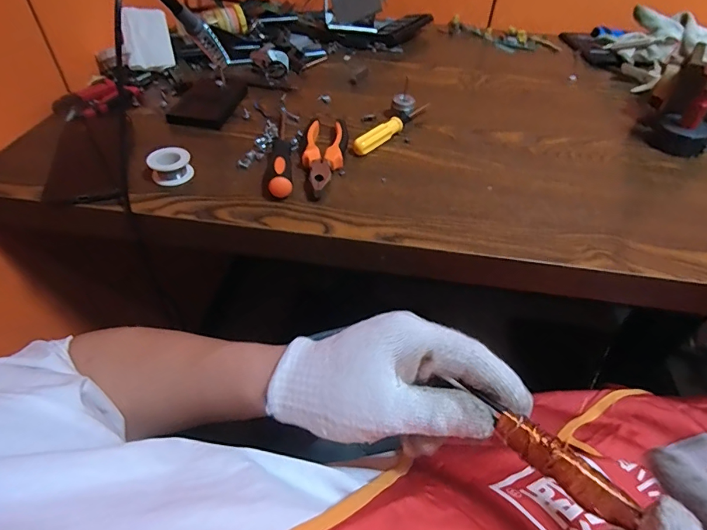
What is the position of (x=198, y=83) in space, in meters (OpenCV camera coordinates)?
(-0.215, -0.252, 0.590)

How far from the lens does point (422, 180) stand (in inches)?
19.15

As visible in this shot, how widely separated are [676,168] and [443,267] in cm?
34.0

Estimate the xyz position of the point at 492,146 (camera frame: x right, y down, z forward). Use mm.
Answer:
(179, -152, 546)

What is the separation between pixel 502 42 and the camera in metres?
0.790

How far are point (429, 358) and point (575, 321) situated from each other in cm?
105.8

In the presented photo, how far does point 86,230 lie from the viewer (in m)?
0.466

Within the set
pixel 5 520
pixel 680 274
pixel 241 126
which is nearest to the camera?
pixel 5 520

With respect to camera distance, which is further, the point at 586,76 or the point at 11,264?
the point at 586,76

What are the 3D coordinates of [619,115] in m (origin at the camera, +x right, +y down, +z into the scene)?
(0.384, -0.216, 0.613)

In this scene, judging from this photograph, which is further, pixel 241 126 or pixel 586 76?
pixel 586 76

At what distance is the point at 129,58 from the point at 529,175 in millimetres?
604

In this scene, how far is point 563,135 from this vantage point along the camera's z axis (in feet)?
1.858

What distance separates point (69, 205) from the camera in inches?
17.36

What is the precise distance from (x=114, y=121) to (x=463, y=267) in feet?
1.545

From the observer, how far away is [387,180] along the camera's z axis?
1.567ft

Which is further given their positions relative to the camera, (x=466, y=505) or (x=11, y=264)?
(x=11, y=264)

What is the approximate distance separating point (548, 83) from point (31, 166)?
73.1 cm

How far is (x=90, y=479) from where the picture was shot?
216mm

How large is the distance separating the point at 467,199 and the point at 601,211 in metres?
0.144

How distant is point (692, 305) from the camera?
419mm

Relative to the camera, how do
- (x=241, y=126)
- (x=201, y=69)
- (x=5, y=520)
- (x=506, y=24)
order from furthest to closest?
(x=506, y=24) → (x=201, y=69) → (x=241, y=126) → (x=5, y=520)

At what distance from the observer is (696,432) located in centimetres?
41.1
